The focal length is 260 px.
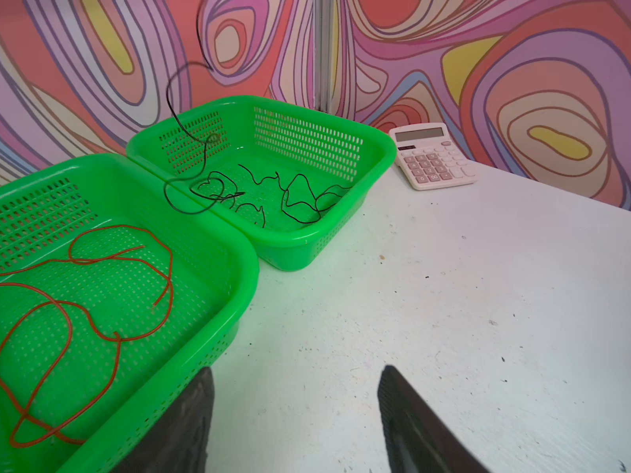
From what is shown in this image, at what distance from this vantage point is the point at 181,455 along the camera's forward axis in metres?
0.072

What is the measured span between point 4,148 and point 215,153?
11.54 inches

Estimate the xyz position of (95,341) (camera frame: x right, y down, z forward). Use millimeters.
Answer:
(-245, 109, 278)

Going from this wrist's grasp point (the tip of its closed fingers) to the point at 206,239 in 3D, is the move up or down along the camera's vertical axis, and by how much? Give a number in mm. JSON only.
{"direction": "up", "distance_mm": 46}

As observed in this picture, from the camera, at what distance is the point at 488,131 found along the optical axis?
55.2cm

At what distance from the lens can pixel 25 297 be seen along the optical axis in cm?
31.0

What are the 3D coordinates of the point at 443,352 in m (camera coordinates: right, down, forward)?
(0.131, 0.112, 0.286)

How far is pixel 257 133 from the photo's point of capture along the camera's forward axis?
536mm

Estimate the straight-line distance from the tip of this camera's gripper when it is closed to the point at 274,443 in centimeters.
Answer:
18.2

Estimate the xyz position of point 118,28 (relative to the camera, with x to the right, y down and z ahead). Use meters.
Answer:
(-0.291, -0.286, 0.363)

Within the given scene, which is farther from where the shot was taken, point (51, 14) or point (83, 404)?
point (51, 14)

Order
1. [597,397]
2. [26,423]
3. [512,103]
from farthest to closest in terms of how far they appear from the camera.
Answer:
[512,103], [597,397], [26,423]

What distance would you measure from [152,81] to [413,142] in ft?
1.580

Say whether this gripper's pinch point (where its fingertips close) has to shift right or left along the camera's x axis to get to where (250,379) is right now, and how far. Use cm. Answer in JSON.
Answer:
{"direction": "left", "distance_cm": 5.8}

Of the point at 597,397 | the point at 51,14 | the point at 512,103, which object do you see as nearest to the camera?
the point at 597,397

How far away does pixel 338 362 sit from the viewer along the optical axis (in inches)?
10.87

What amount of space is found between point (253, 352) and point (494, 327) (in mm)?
264

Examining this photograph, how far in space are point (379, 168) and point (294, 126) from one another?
0.213 meters

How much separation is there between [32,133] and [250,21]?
41.3 centimetres

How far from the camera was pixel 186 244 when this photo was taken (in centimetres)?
32.1

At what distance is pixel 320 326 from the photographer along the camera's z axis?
30.1 cm

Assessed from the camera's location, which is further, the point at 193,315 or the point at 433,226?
the point at 433,226

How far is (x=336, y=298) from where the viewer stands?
0.327 m

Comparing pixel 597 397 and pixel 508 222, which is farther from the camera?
pixel 508 222

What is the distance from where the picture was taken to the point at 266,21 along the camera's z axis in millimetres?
536

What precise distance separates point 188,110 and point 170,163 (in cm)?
11.2

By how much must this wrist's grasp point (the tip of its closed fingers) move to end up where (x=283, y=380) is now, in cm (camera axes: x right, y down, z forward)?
(-2.5, 8.4, 16.8)
